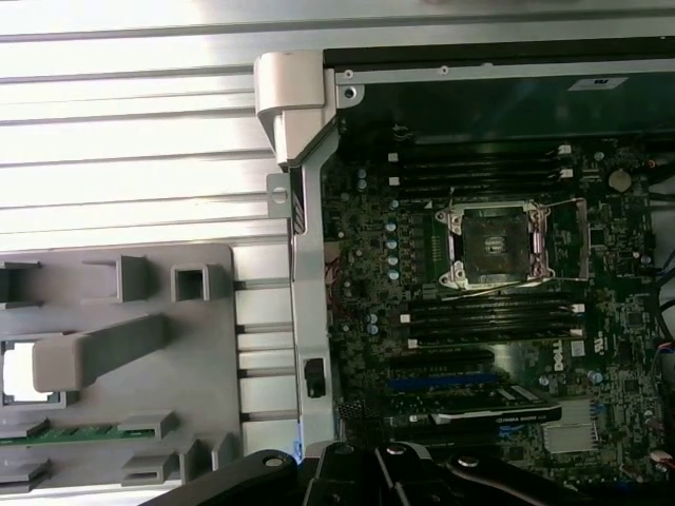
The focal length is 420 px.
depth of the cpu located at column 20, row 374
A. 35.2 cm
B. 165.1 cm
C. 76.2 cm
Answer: A
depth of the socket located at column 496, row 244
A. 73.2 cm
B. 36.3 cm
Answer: B
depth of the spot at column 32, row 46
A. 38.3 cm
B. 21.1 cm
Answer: A
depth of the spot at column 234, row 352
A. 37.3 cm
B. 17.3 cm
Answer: A
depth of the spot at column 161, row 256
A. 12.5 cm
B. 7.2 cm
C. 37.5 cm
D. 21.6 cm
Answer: C
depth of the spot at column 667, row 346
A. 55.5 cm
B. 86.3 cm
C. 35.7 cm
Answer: C
